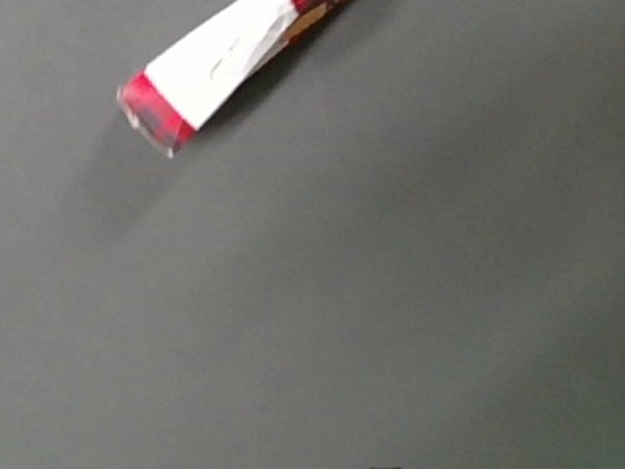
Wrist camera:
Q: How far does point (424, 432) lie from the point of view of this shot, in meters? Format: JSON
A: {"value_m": 0.540}
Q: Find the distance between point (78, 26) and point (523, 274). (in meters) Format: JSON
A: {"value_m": 0.323}
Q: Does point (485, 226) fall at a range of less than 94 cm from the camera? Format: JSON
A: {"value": true}
